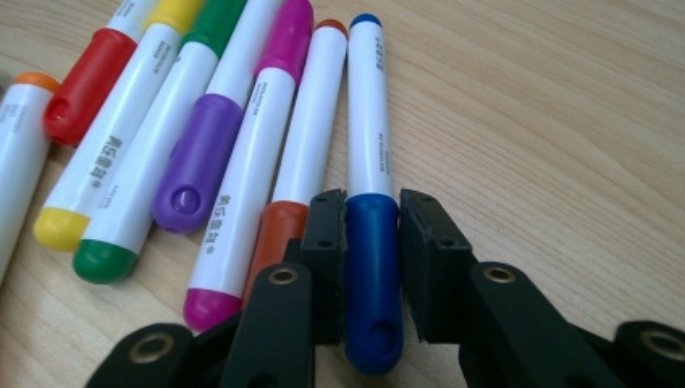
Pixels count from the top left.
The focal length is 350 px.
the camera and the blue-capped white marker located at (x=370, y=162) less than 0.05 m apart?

No.

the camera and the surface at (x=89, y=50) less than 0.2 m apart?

Yes.

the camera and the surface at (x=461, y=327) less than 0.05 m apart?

No.

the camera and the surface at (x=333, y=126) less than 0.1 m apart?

No.

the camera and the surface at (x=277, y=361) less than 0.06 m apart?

Yes.

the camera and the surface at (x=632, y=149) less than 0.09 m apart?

No.

